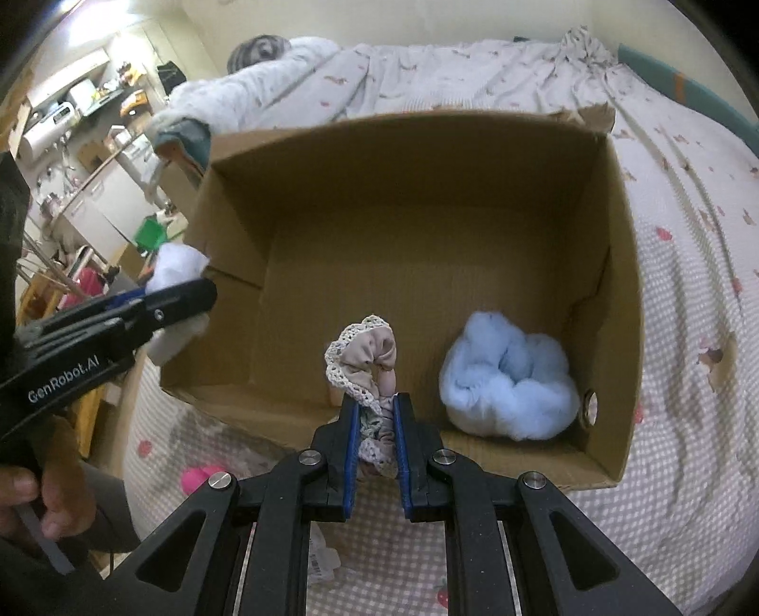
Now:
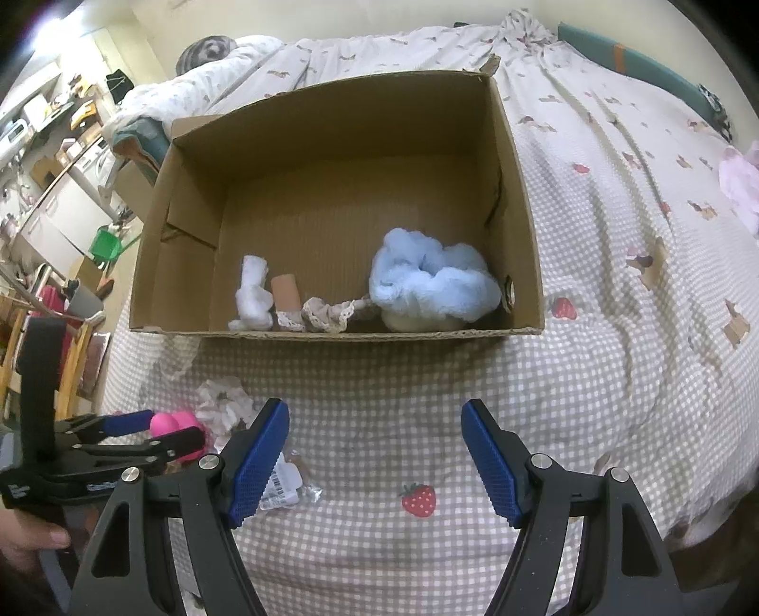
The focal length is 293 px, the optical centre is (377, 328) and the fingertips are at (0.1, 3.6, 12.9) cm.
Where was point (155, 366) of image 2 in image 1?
[189, 413]
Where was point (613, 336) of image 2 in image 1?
[672, 445]
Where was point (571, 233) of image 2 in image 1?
[651, 318]
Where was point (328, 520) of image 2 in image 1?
[361, 599]
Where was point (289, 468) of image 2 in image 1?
[328, 553]
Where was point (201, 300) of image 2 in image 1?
[242, 349]
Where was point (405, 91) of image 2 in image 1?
[500, 138]
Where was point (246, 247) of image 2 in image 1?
[297, 292]
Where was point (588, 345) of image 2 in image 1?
[647, 458]
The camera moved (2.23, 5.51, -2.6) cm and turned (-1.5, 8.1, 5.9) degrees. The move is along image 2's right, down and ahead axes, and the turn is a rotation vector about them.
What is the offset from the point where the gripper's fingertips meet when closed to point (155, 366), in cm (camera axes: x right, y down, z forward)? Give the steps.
Same point in image 1: (189, 413)
Lens distortion: too large to triangulate
Estimated depth ≈ 22.6 cm
Right of the camera ≈ -21.8 cm
Down from the camera ≈ 3.7 cm
From the fingertips = (right, down, depth) − fingertips = (-21.8, 3.7, 22.6) − (0.1, 3.6, 12.9) = (-21.9, 0.1, 9.7) cm
Between the fingers? no
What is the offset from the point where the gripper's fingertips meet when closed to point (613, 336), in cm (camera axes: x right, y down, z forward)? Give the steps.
Same point in image 1: (672, 445)
Lens distortion: too large to triangulate
Estimated depth ≈ 17.2 cm
Right of the camera ≈ 18.4 cm
Down from the camera ≈ 0.6 cm
From the fingertips = (right, down, depth) − fingertips = (18.4, 0.6, 17.2) − (0.1, 3.6, 12.9) = (18.3, -3.0, 4.3) cm
Between the fingers? no
